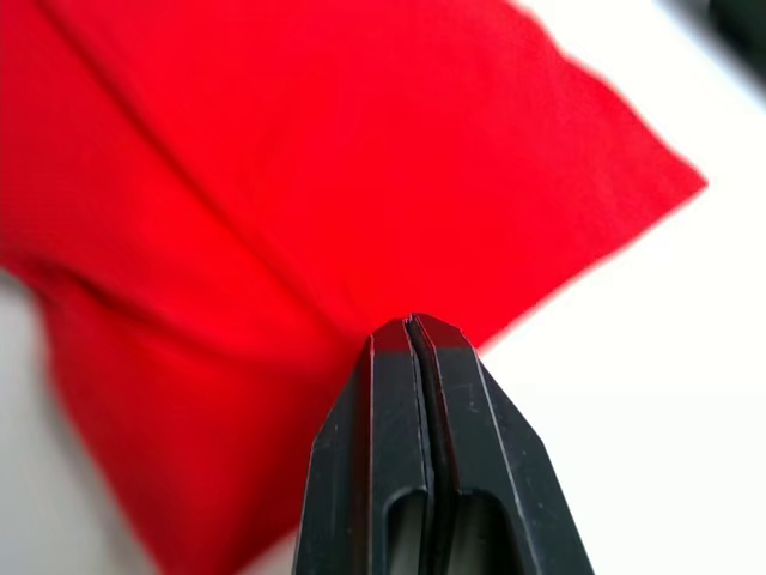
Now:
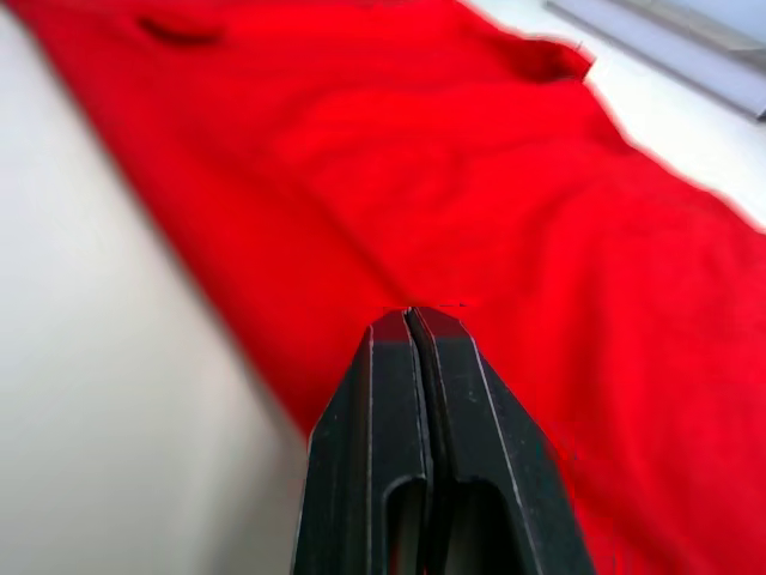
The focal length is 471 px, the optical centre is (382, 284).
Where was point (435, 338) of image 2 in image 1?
on the gripper
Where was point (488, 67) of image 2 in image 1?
out of view
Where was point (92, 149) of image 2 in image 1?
out of view
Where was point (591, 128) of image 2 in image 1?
out of view
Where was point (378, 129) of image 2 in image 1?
out of view
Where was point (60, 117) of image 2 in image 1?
out of view
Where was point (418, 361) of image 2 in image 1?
on the gripper
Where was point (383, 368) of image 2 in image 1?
on the gripper
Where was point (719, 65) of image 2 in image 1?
out of view
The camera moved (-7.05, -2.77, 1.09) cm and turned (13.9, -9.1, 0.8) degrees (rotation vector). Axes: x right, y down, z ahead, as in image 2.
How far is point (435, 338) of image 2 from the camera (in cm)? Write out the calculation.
Same point in image 1: it moves with the camera, so can't triangulate
Estimated depth ≈ 7.4 cm
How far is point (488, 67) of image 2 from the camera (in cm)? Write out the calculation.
Same point in image 1: out of view, so can't triangulate
Estimated depth ≈ 29.1 cm
